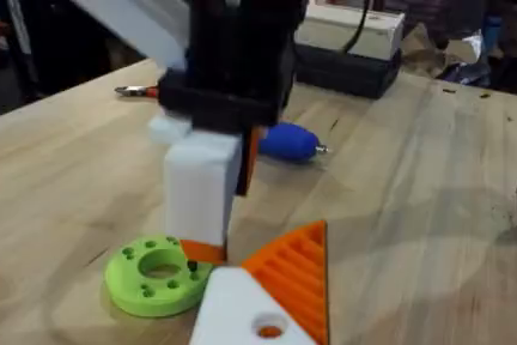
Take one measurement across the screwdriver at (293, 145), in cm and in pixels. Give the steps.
Physical size ≈ 4.9 cm
Edges: (290, 162), (297, 125)
Apparent size = √((297 - 290)² + (162 - 125)²) = 38 px
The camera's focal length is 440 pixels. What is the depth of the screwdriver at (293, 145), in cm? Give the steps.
Distance = focal length · physical size / apparent size = 440 · 4.9 / 38 = 56.7 cm
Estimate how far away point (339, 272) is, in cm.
41.3
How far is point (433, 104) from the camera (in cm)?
79.8
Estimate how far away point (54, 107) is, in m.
0.645
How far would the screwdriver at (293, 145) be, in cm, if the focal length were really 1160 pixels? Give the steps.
Distance = focal length · physical size / apparent size = 1160 · 4.9 / 38 = 149.6 cm
